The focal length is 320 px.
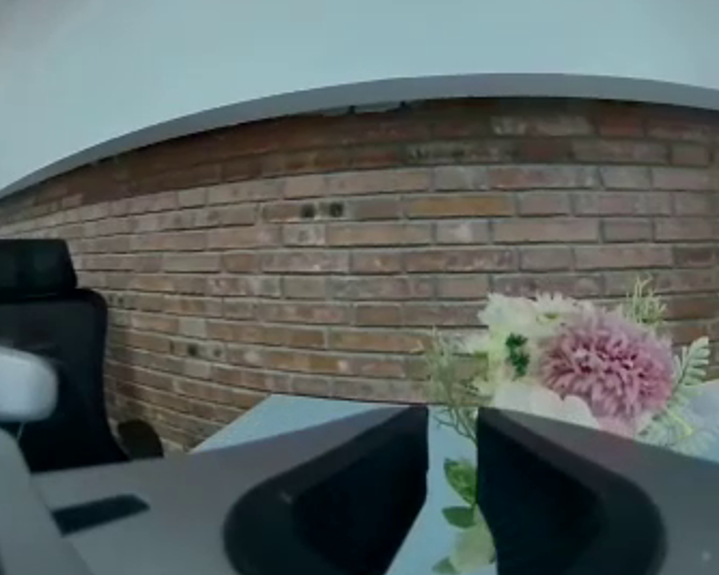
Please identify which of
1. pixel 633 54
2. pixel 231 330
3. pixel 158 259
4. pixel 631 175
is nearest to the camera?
pixel 633 54

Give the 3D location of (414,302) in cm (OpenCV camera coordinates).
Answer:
(11.6, 3.4, 69.9)

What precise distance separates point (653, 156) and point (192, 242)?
3.869ft

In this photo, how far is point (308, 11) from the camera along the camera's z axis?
0.582 m

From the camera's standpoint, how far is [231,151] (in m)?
0.835

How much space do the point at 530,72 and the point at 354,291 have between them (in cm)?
57.8

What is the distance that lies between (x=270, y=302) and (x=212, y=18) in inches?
28.94

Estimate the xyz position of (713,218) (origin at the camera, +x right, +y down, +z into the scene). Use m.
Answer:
(0.770, -0.138, 0.434)

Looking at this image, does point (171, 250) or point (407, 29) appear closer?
point (407, 29)

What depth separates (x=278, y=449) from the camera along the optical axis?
0.253 feet

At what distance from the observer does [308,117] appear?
0.749m

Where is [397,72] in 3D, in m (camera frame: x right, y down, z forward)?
(0.051, -0.398, 0.530)

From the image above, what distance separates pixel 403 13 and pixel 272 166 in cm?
46.5

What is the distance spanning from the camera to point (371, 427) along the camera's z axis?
0.094 metres

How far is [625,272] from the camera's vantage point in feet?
1.738

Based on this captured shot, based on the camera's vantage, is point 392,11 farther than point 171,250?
No

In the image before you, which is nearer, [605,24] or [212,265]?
[605,24]

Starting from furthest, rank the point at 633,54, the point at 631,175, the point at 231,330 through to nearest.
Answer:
the point at 231,330 > the point at 631,175 > the point at 633,54

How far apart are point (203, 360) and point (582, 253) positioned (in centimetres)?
100.4

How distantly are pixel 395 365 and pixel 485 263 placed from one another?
0.302 m

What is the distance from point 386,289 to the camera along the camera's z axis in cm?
71.8

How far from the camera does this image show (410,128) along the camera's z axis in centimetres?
66.6

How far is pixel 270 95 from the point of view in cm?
62.8
